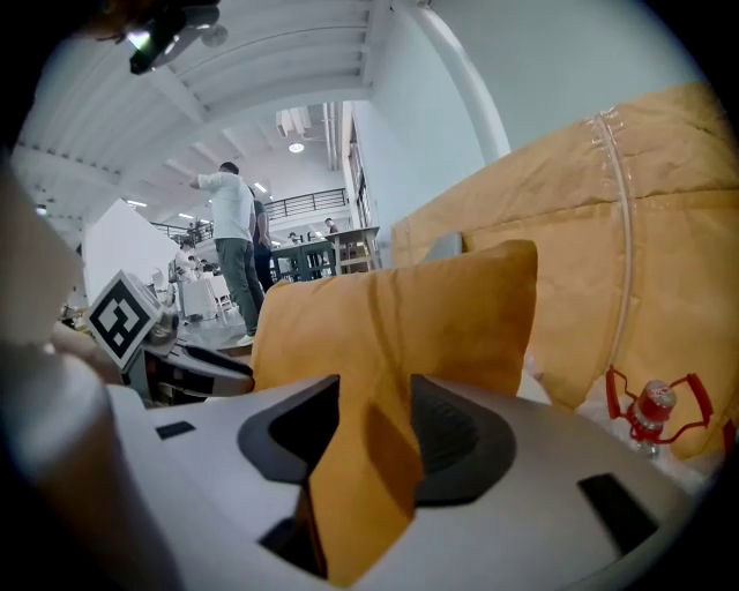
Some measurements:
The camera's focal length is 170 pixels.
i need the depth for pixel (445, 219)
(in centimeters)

I'd estimate 83.4 centimeters.

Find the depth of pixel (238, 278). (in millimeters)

I'd estimate 1210 millimeters.

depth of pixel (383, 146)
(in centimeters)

Close to 152.8 centimeters.

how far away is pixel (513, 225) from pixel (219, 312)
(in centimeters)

roughly 361.0 centimeters

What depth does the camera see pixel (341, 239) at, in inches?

That's 74.5 inches.

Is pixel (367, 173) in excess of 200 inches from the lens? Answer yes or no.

No

